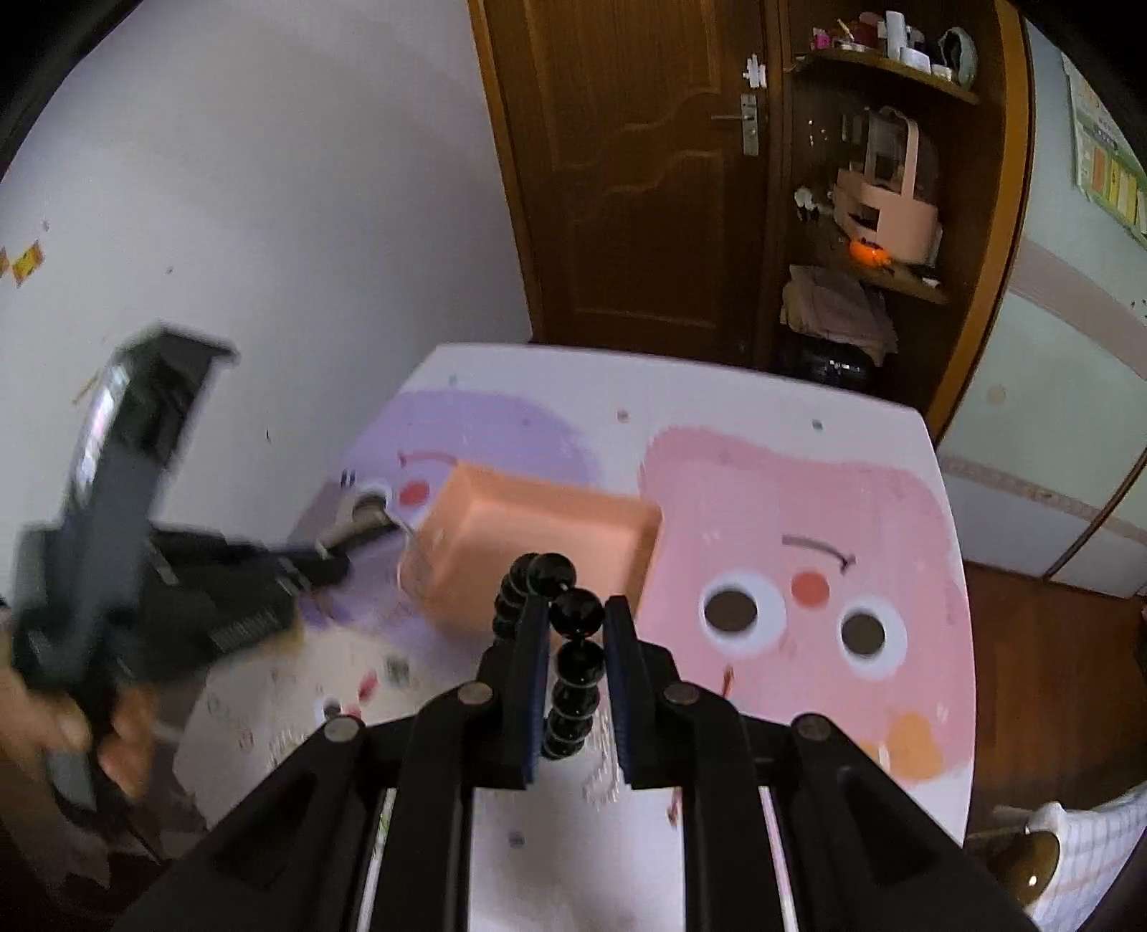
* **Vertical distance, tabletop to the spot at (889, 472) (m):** 0.000
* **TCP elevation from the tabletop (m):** 0.180
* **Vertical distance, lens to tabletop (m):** 0.302
